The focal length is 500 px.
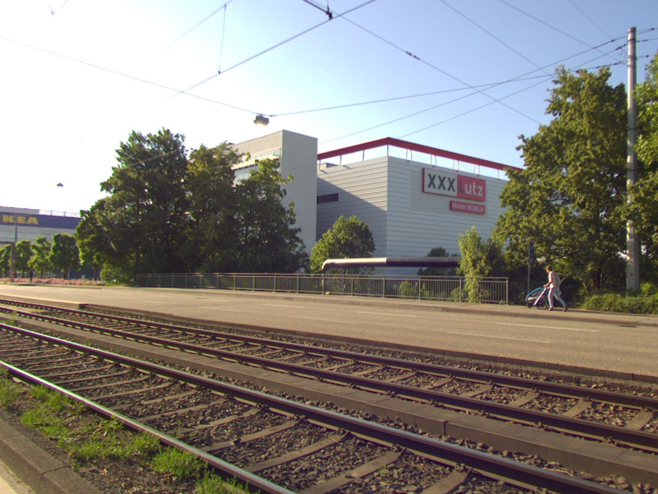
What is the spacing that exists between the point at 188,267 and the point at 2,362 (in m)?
43.5

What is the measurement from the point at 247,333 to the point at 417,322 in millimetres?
6892

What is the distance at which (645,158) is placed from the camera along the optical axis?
57.2ft

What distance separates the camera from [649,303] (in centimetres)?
1811

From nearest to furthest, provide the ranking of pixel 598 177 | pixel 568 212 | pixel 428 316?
pixel 428 316 < pixel 598 177 < pixel 568 212

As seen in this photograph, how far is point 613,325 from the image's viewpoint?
15541 mm

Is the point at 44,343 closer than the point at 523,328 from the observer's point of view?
Yes

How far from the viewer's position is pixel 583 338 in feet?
40.9

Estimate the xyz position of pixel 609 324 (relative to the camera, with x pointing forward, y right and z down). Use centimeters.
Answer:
(1563, 910, 246)

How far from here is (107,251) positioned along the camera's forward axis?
170ft

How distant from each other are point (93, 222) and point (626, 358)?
53.3 meters

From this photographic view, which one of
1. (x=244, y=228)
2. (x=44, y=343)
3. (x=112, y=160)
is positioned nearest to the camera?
(x=44, y=343)

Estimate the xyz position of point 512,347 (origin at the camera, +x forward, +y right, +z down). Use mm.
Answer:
(10714, 4025, 2128)

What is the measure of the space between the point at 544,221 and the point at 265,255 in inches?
1021

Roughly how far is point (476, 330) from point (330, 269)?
4089 cm

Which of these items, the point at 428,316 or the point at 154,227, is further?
the point at 154,227

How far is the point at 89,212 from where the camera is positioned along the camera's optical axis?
54.3m

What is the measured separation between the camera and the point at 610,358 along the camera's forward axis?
925 centimetres

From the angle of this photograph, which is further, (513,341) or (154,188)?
(154,188)

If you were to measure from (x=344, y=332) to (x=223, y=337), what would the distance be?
3215mm

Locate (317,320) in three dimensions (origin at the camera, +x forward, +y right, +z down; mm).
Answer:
(17726, -367, 2536)

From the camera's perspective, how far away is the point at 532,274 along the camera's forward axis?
22493 millimetres

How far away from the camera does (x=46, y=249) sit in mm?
78462
